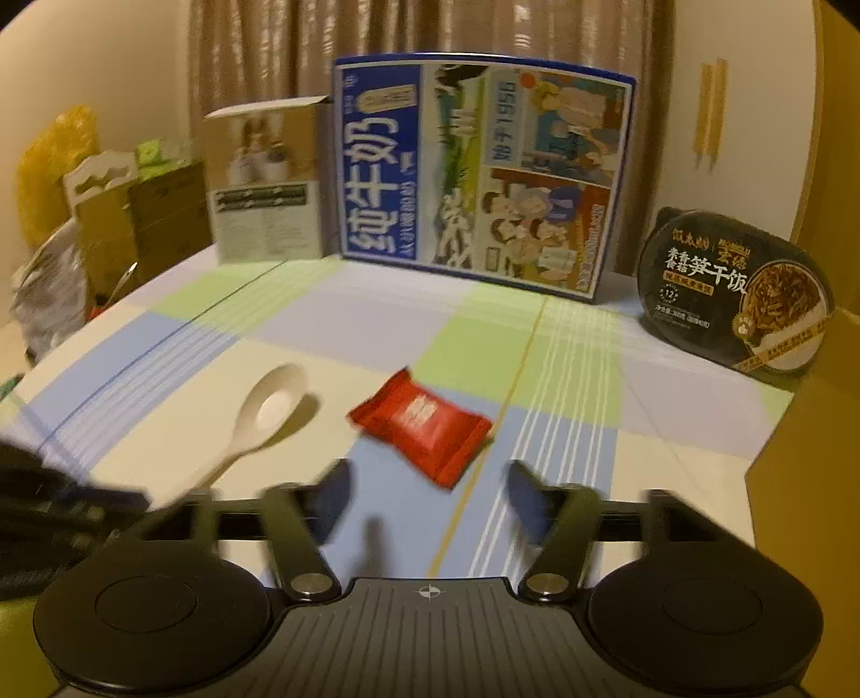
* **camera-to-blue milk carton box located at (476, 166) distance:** 32 centimeters
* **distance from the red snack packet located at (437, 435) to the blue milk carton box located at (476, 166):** 25 centimeters
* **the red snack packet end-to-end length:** 6 centimeters
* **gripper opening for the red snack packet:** 3 centimeters
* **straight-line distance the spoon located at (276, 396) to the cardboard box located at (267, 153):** 27 centimeters
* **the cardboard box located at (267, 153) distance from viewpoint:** 34 centimeters
